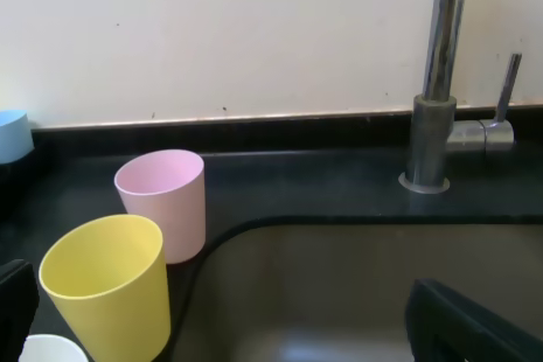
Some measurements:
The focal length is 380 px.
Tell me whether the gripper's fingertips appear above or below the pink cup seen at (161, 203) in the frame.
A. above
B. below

B. below

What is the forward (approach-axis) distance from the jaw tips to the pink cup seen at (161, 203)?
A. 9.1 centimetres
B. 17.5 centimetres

B. 17.5 centimetres

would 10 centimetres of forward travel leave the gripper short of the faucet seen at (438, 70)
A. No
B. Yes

B. Yes

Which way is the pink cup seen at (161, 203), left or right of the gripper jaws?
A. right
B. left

B. left

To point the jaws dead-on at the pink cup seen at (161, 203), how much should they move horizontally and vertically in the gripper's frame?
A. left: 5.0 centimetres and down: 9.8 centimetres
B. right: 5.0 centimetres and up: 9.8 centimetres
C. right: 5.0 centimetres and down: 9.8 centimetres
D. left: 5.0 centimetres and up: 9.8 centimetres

A. left: 5.0 centimetres and down: 9.8 centimetres

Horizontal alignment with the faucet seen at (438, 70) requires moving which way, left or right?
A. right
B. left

A. right

